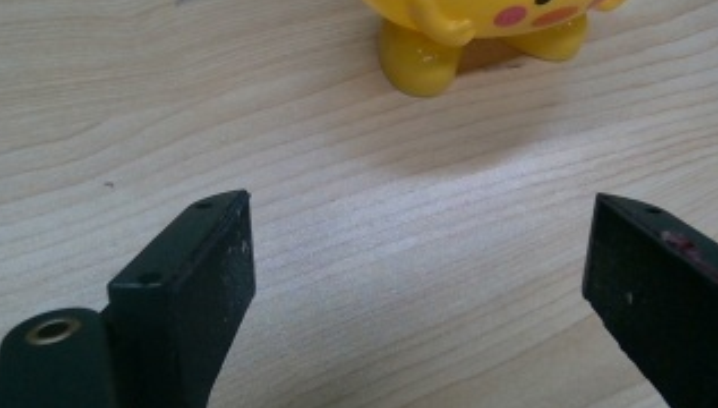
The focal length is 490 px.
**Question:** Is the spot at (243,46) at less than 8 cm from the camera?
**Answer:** No.

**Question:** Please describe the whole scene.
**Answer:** A pale surface with a wood-grain pattern fills most of the view, and nothing is held between the two dark gripper fingers at the lower left and right. At the top, a glossy yellow figure with stubby feet and pink and orange-red markings is cut off by the edge of the frame.

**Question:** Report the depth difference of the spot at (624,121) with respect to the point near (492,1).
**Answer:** 4.5 cm.

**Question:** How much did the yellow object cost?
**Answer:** Can't tell from the photo.

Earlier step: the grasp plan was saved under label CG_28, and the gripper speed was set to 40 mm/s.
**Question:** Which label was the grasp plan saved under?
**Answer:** The grasp plan was saved under label CG_28.

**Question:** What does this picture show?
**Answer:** Two dark gripper fingers are open above a light wood-grain surface, with part of a shiny yellow figure at the top edge.

